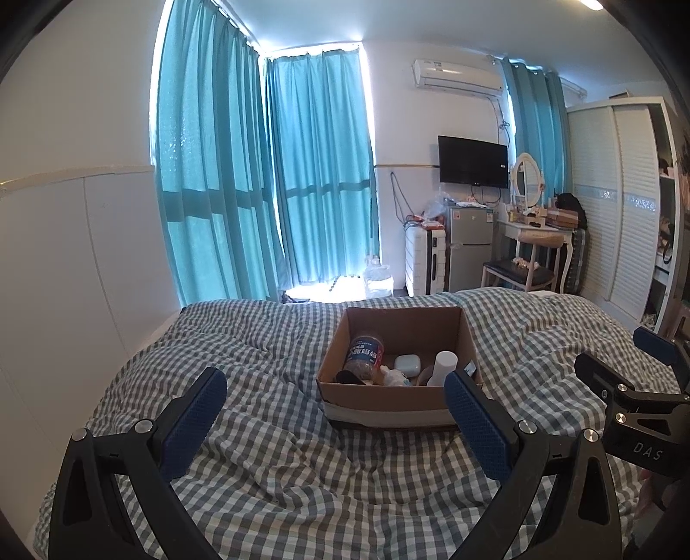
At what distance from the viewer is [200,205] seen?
112.4 centimetres

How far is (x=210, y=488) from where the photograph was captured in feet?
0.69

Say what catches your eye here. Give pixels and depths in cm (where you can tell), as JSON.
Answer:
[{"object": "open cardboard box", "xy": [388, 394], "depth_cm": 30.9}, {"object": "small fridge", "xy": [468, 247], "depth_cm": 193.3}, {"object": "white cup", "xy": [443, 366], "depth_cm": 33.6}, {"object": "small white case", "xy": [407, 363], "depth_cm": 45.2}, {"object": "white wall panel", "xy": [64, 267]}, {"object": "bed stand teal curtains", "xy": [267, 194]}]

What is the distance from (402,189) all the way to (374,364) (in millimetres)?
2133

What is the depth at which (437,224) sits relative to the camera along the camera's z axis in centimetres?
193.8

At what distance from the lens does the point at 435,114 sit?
1.87 m

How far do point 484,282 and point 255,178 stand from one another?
1.85m

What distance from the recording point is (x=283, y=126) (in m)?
2.09

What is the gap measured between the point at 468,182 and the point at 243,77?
208.8 cm

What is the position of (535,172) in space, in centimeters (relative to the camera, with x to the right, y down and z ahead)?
(197.4, -121.6, 184.2)

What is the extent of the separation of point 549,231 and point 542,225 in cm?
15.0

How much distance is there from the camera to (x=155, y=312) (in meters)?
0.75

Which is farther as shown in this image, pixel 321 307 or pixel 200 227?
pixel 200 227

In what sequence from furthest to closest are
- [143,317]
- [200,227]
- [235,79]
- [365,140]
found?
[365,140]
[235,79]
[200,227]
[143,317]

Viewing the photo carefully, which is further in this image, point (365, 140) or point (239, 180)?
point (365, 140)

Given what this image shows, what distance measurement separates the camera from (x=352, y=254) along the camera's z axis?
8.390 ft

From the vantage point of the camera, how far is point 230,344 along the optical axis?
1.842 ft

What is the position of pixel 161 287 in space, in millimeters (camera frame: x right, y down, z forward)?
(-611, -29, 793)
